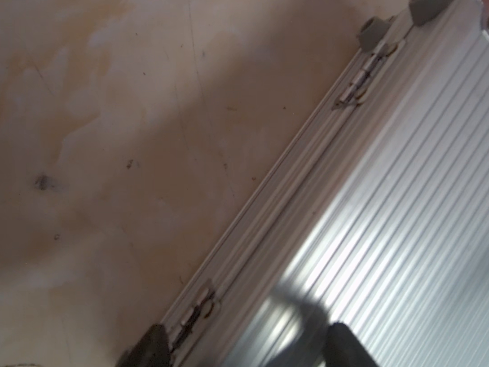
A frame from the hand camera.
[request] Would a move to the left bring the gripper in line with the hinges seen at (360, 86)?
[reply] No
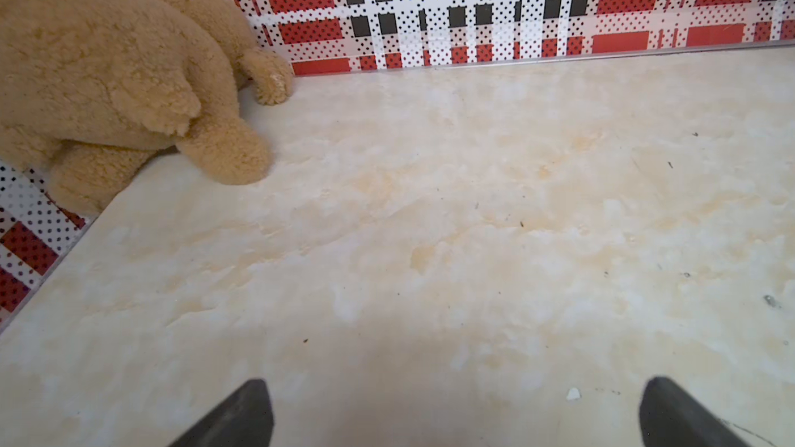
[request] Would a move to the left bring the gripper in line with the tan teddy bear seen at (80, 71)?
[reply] Yes
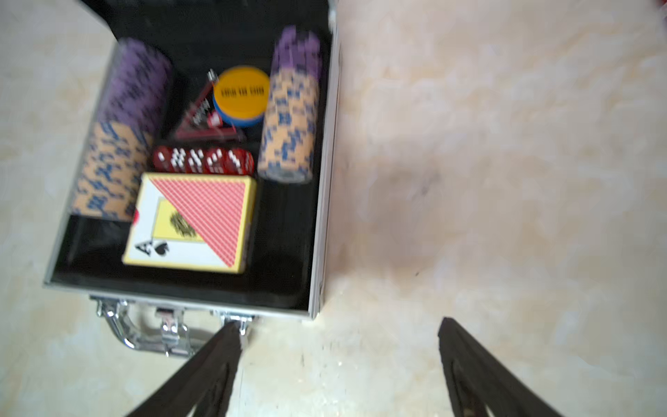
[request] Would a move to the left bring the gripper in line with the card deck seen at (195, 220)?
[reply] Yes
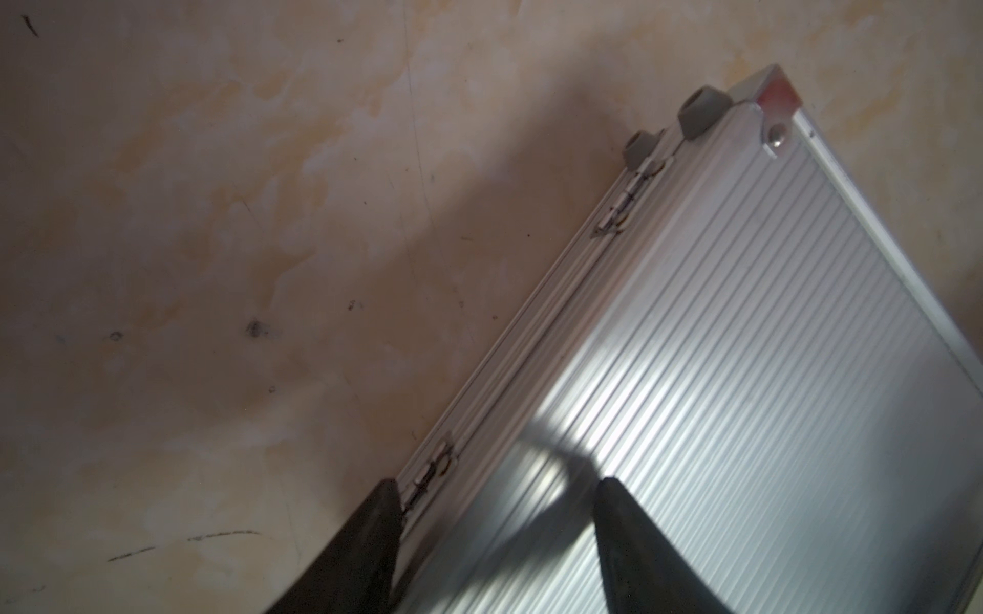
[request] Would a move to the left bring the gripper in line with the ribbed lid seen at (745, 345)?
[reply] No
